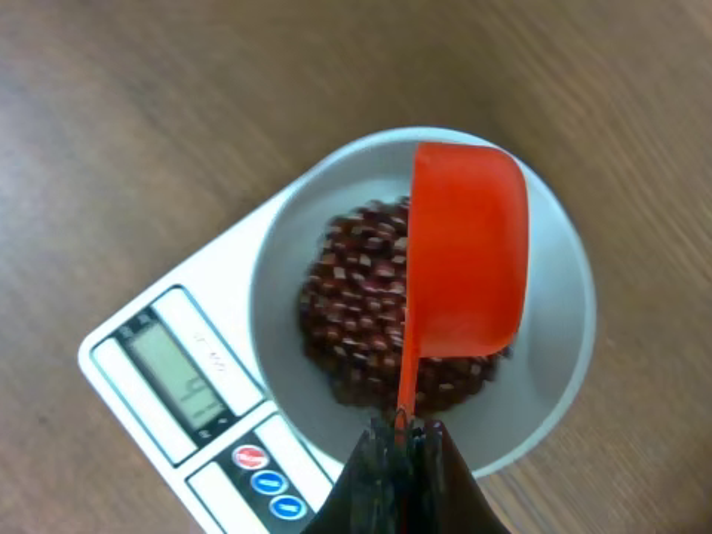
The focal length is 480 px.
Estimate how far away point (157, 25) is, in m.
0.250
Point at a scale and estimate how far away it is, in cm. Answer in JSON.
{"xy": [166, 356], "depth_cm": 22.0}
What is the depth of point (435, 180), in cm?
11.7
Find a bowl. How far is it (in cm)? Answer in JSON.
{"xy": [499, 423], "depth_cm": 18.4}
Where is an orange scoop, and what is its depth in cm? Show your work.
Pixel: (466, 275)
Edge pixels: (406, 279), (523, 286)
Size in the image = √((523 − 406)² + (286 − 279)²) = 117 px
Physical size ≈ 2.8 cm
Depth = focal length × physical size ÷ size in the image = 480 × 2.8 ÷ 117 = 11.5 cm
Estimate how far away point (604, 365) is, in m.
0.258
